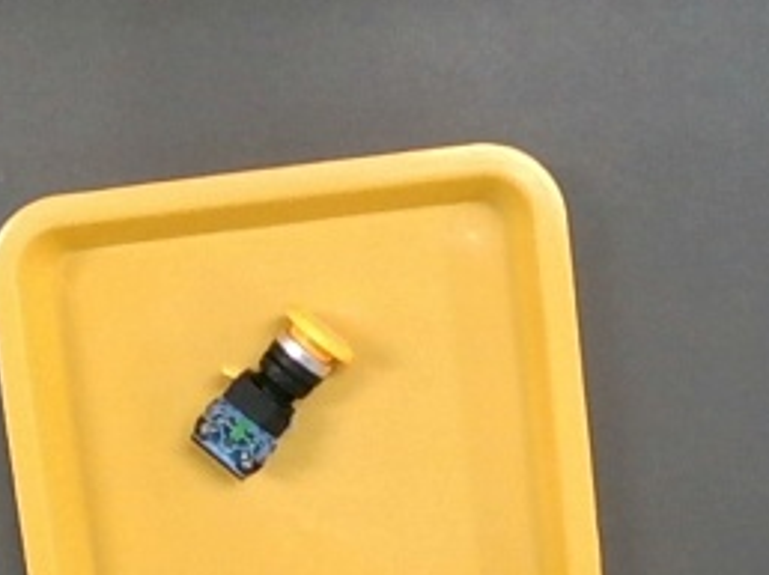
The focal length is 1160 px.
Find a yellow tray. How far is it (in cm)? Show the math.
Pixel: (421, 499)
Opposite edges: (27, 554), (590, 491)
Apparent size = sqrt((590 - 27)^2 + (554 - 491)^2) = 567 px
Physical size ≈ 26.3 cm
Distance from the camera = focal length * physical size / apparent size = 1160 * 26.3 / 567 = 53.8 cm
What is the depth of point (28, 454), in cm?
53.7
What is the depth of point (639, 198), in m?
0.54
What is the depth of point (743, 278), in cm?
53.9
